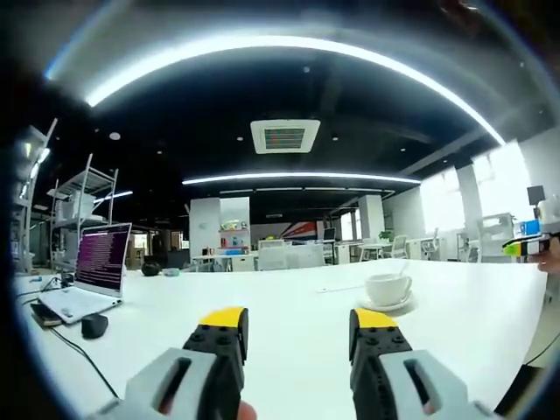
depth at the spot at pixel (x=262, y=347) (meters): 0.25
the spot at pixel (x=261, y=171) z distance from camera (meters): 4.02
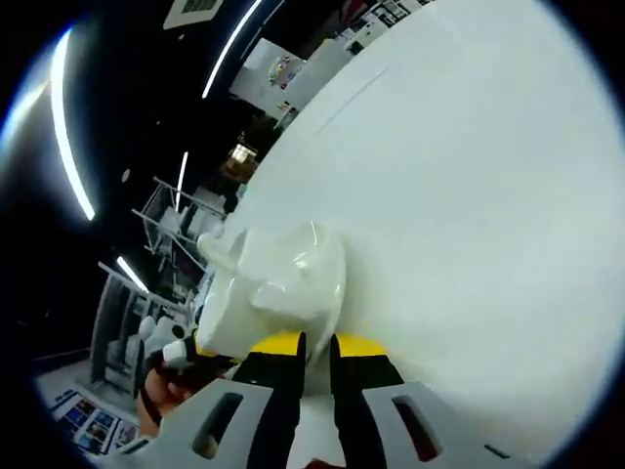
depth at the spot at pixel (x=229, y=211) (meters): 1.35
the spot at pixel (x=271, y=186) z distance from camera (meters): 0.55
